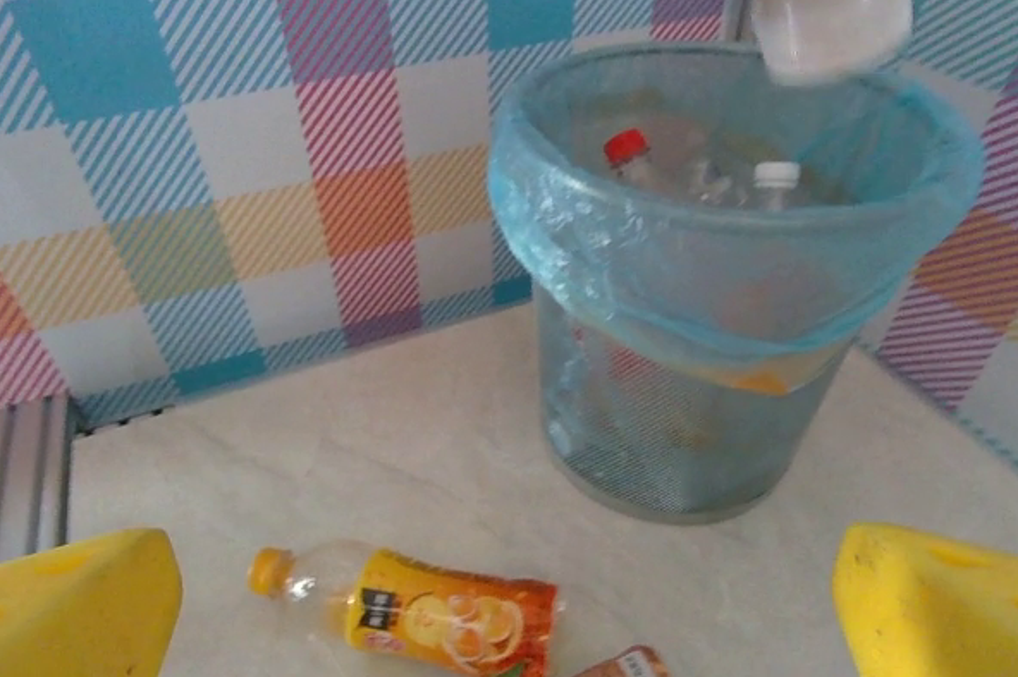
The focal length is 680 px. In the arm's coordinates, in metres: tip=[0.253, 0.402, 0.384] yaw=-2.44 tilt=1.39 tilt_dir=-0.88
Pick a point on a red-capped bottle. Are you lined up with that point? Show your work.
Red-capped bottle: pixel (626, 148)
Going straight down, the gripper lands: below the image
Error right in the image ≈ 0.097 m
Error up in the image ≈ 0.414 m
Image right, in the arm's axes = (cos(yaw), sin(yaw)) = (cos(-2.44), sin(-2.44)) = (-0.764, -0.645)
Image up, in the arm's axes = (-sin(yaw), cos(yaw)) = (0.645, -0.764)
Move = error right * image right + error up * image up = 0.097 * (-0.764, -0.645) + 0.414 * (0.645, -0.764) = (0.193, -0.379) m
New position = tip + move = (0.253, 0.402) + (0.193, -0.379) = (0.446, 0.023) m
Distance to move = sqrt(0.193^2 + (-0.379)^2) = 0.425 m
Lined up (within 0.02 m)? 0.425 >= 0.02, so no
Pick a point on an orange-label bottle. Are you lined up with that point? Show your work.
Orange-label bottle: pixel (417, 616)
Going straight down, the gripper lands: below the image
Error right in the image ≈ -0.046 m
Error up in the image ≈ 0.159 m
Image right, in the arm's axes = (cos(yaw), sin(yaw)) = (cos(-2.44), sin(-2.44)) = (-0.764, -0.645)
Image up, in the arm's axes = (-sin(yaw), cos(yaw)) = (0.645, -0.764)
Move = error right * image right + error up * image up = -0.046 * (-0.764, -0.645) + 0.159 * (0.645, -0.764) = (0.138, -0.092) m
New position = tip + move = (0.253, 0.402) + (0.138, -0.092) = (0.391, 0.310) m
Distance to move = sqrt(0.138^2 + (-0.092)^2) = 0.166 m
Lined up (within 0.02 m)? 0.166 >= 0.02, so no
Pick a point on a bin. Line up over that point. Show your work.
Bin: pixel (545, 203)
Going straight down, the gripper lands: below the image
Error right in the image ≈ 0.027 m
Error up in the image ≈ 0.263 m
Image right, in the arm's axes = (cos(yaw), sin(yaw)) = (cos(-2.44), sin(-2.44)) = (-0.764, -0.645)
Image up, in the arm's axes = (-sin(yaw), cos(yaw)) = (0.645, -0.764)
Move = error right * image right + error up * image up = 0.027 * (-0.764, -0.645) + 0.263 * (0.645, -0.764) = (0.149, -0.218) m
New position = tip + move = (0.253, 0.402) + (0.149, -0.218) = (0.402, 0.184) m
Distance to move = sqrt(0.149^2 + (-0.218)^2) = 0.264 m
Lined up already (within 0.02 m)? 0.264 >= 0.02, so no
